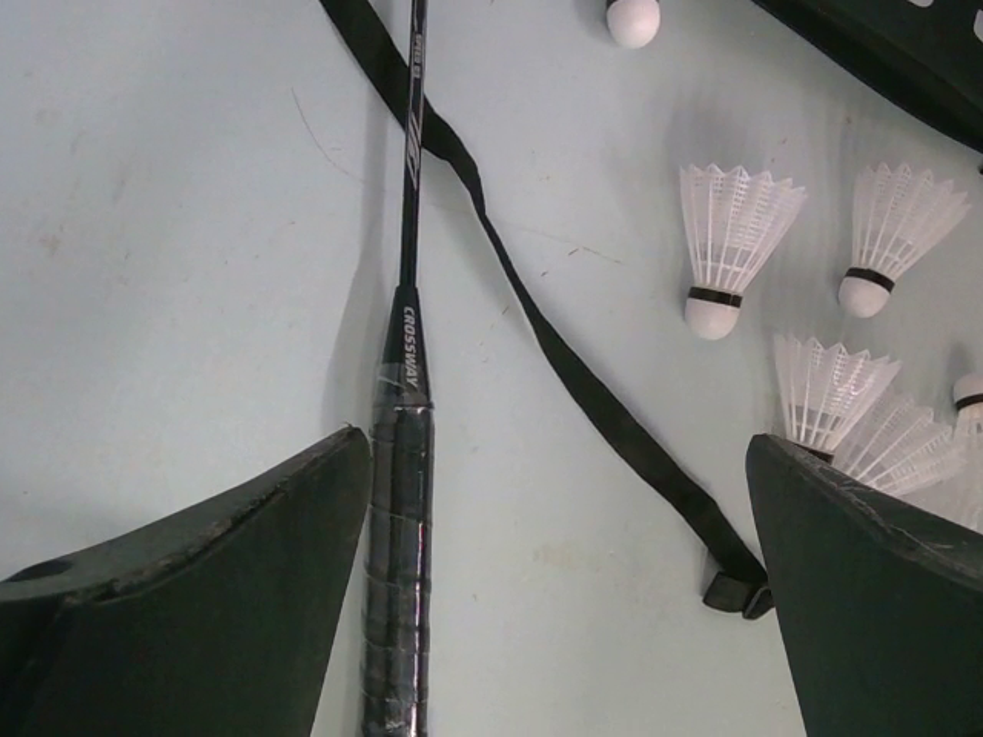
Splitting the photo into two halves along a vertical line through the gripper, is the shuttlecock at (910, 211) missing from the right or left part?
Left
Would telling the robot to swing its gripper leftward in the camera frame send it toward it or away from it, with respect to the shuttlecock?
Away from it
